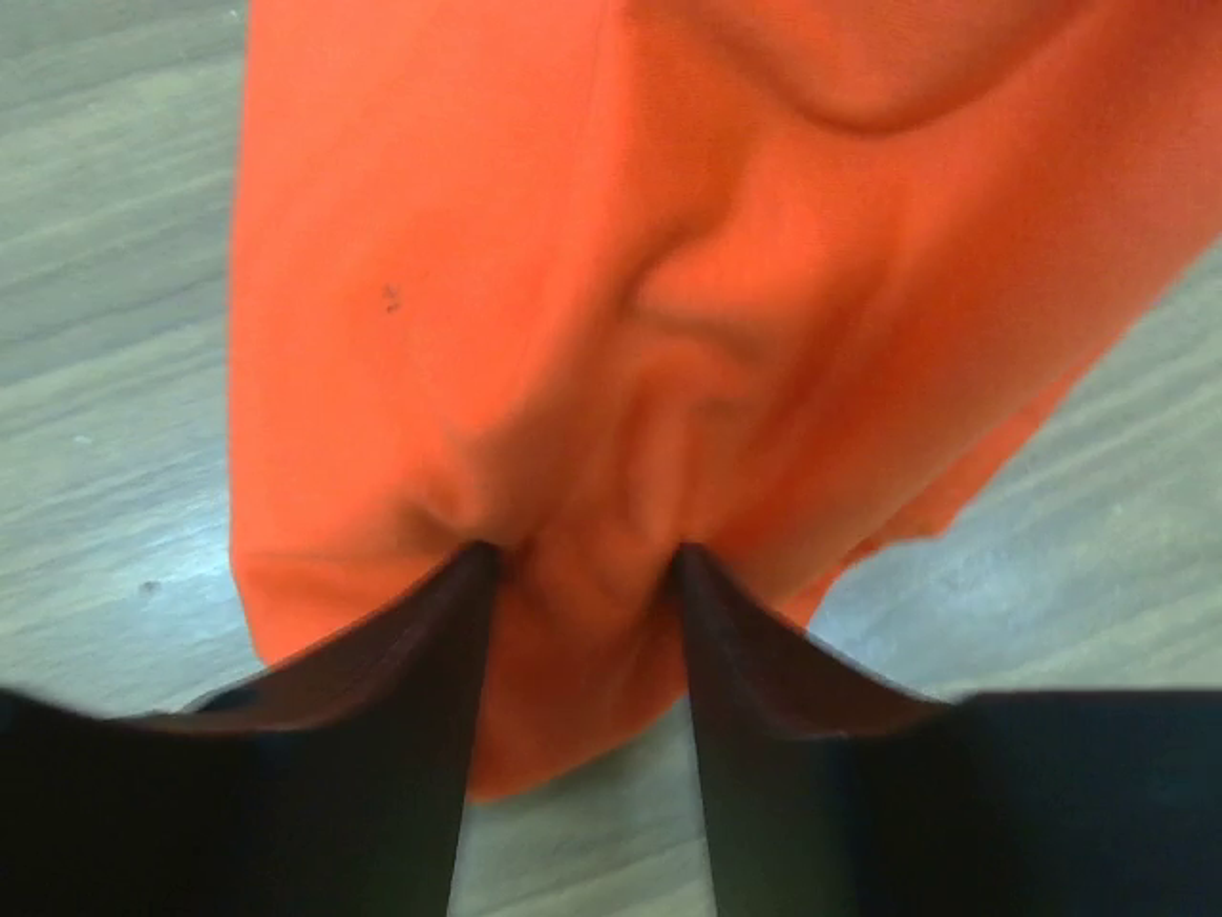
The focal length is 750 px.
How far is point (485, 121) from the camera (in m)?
0.147
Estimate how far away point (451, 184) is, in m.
0.148
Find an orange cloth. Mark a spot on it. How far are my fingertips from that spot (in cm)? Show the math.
Where the fingertips would meet: pixel (583, 562), depth ≈ 14.9 cm
Orange cloth: pixel (608, 281), depth ≈ 13.4 cm
Ahead = object depth - fingertip depth = 13.4 - 14.9 = -1.5 cm
Right of the fingertips ≈ 0.5 cm
Down from the fingertips ≈ -5.2 cm
Total distance = √(ahead² + right² + down²) = √((-1.5)² + 0.5² + (-5.2)²) = 5.4 cm
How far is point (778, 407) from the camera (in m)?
0.147
